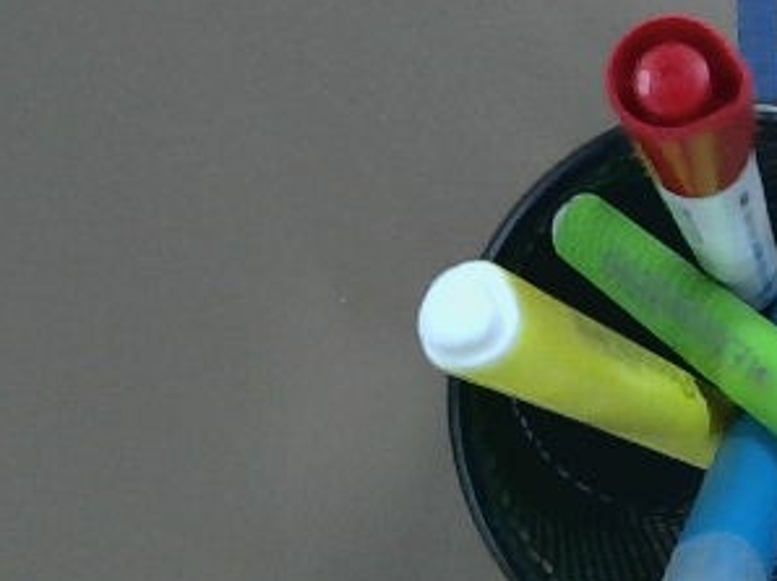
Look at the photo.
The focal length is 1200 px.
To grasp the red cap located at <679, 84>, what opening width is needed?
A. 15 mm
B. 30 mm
A. 15 mm
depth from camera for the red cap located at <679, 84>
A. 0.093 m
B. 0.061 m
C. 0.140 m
C. 0.140 m
